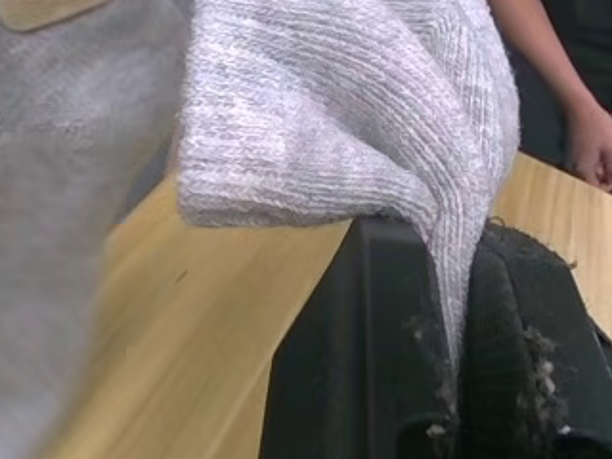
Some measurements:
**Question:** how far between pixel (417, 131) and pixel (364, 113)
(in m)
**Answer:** 0.007 meters

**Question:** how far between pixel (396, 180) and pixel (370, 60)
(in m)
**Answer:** 0.017 meters

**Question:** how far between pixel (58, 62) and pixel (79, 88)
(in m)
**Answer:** 0.007 meters

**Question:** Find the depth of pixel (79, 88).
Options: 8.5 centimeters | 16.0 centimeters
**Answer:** 16.0 centimeters

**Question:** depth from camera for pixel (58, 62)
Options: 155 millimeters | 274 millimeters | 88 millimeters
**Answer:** 155 millimeters

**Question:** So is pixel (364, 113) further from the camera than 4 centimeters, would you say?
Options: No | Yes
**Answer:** Yes

